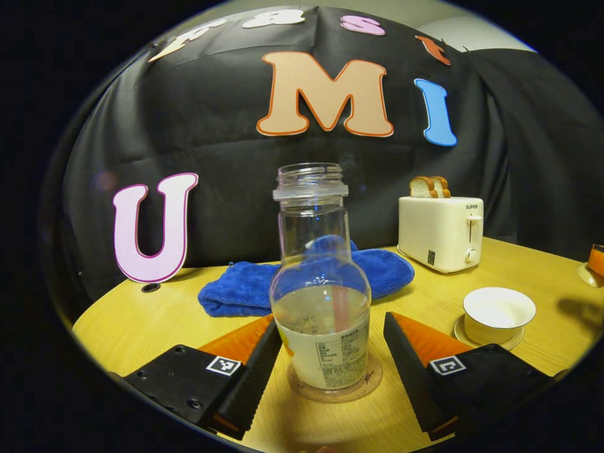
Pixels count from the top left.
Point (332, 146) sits 17.2 in from the camera.
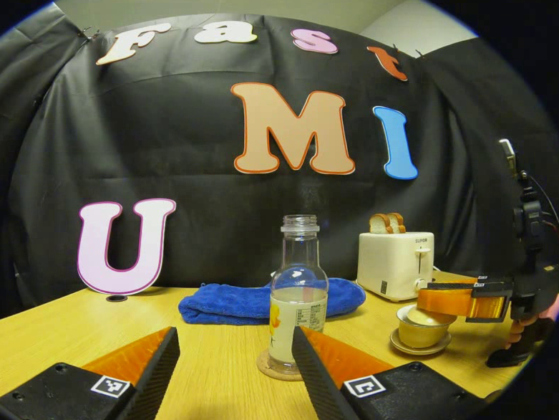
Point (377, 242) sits 20.2 in from the camera.
